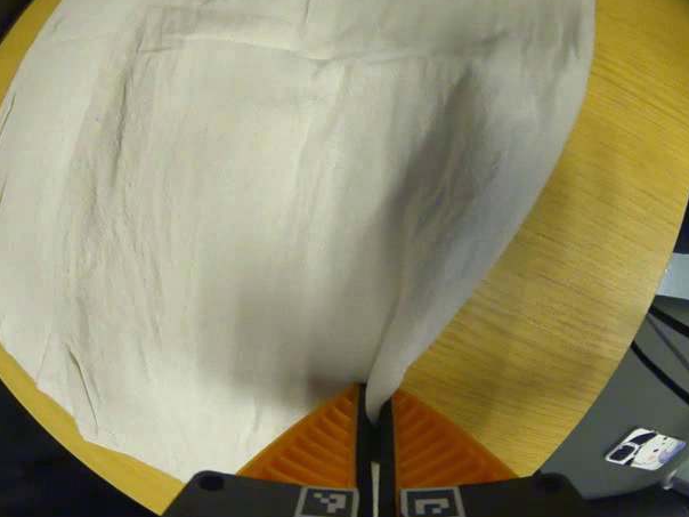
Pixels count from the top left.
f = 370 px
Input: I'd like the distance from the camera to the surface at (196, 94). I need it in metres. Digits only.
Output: 0.131
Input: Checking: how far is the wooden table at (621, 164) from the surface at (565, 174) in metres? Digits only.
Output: 0.025
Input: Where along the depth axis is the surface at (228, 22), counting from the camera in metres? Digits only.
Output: 0.123
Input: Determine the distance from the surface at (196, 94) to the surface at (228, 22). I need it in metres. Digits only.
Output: 0.041
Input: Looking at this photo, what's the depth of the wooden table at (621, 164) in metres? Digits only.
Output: 0.102
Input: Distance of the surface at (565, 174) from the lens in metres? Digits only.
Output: 0.108
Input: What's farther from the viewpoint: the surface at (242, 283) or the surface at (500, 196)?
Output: surface at (242, 283)
